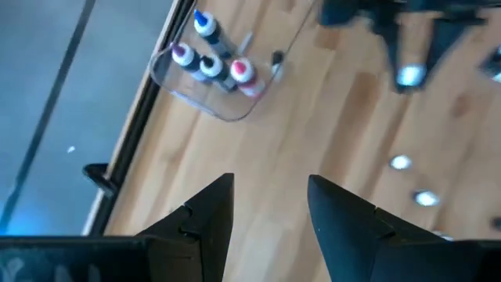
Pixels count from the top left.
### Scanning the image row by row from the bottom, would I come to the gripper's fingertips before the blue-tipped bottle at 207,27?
yes

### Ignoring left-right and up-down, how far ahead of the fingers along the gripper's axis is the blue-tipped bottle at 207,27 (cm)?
29 cm

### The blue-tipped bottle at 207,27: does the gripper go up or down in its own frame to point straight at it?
up

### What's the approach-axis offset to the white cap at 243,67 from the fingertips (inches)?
10 in

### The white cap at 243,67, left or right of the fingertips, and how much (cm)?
2 cm to the left

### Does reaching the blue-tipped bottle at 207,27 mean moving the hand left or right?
left

